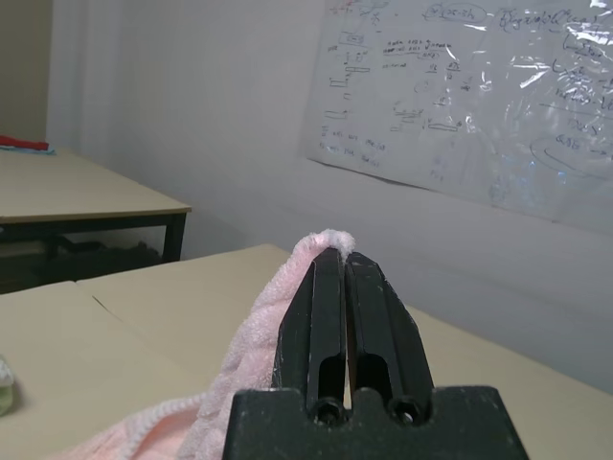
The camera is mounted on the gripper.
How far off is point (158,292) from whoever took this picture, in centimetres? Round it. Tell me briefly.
The range from the camera to point (158,292) is 78 cm.
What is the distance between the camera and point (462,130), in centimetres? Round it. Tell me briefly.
The distance from the camera to point (462,130) is 120 cm.
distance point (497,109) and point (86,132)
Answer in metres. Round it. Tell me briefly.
In the real scene, point (497,109) and point (86,132) are separated by 2.30 m, point to point.
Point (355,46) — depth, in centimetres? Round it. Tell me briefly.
Point (355,46) lies at roughly 137 cm from the camera.
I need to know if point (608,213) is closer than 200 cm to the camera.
yes
